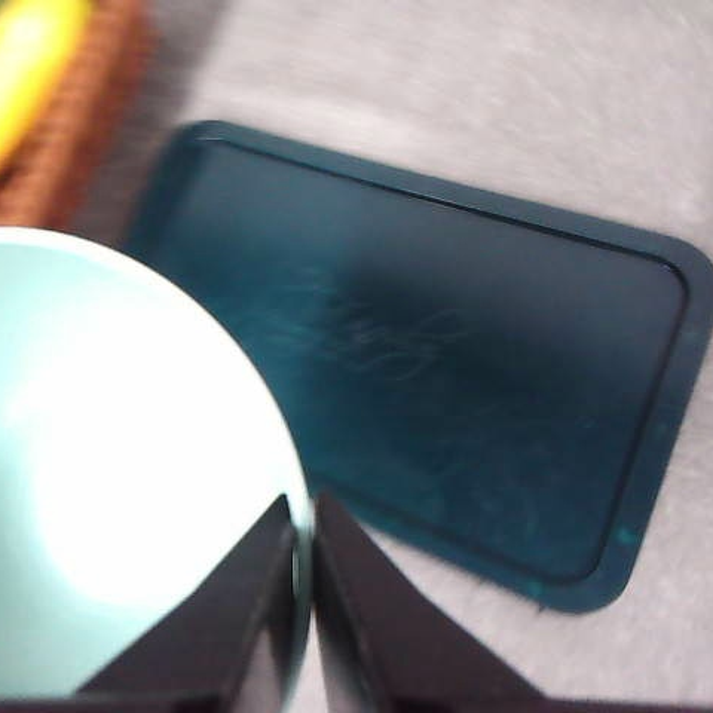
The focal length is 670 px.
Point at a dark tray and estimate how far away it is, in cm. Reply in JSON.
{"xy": [479, 357], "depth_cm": 29.2}
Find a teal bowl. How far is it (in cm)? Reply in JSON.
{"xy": [49, 441], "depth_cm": 16.6}
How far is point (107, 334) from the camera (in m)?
0.149
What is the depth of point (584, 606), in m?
0.259
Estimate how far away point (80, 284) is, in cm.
13.4
